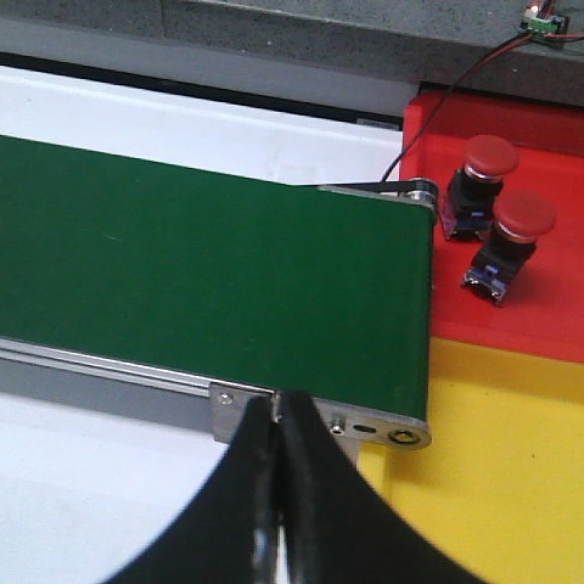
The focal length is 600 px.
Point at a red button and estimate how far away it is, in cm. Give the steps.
Position in the image: (492, 157)
Edges: (464, 155), (518, 155)
Size in pixels = 518 - 464 = 54 px
Actual size: about 3.6 cm
Depth = focal length * actual size / size in pixels = 600 * 3.6 / 54 = 40.0 cm
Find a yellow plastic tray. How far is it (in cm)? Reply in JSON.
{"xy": [538, 486], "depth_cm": 34.7}
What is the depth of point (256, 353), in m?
0.315
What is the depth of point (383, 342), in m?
0.323
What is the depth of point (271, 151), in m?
0.517
